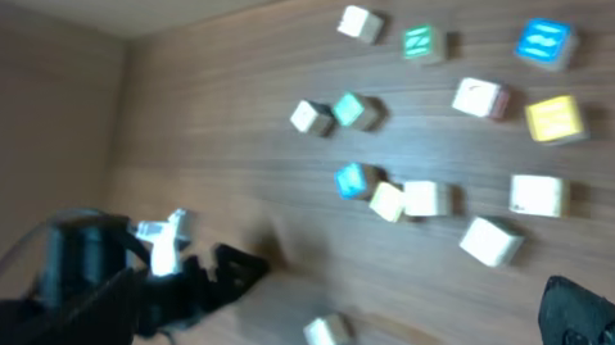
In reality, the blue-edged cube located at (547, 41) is 40 millimeters wide.
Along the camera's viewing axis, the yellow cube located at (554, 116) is 311 millimeters out.
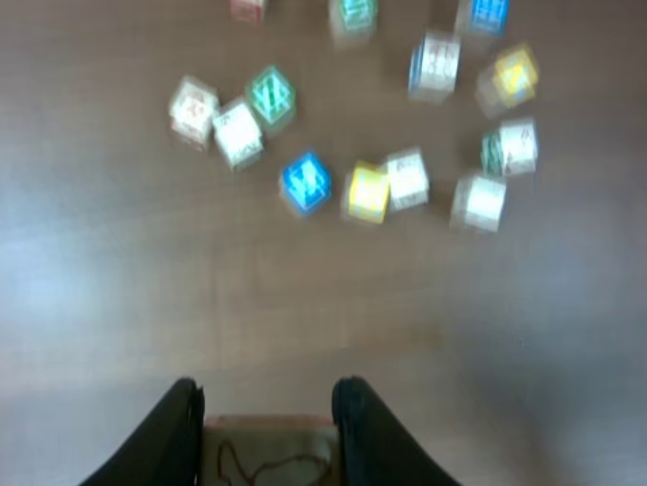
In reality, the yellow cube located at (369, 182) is 31 millimeters wide.
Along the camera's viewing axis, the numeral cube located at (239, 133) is 342 millimeters out.
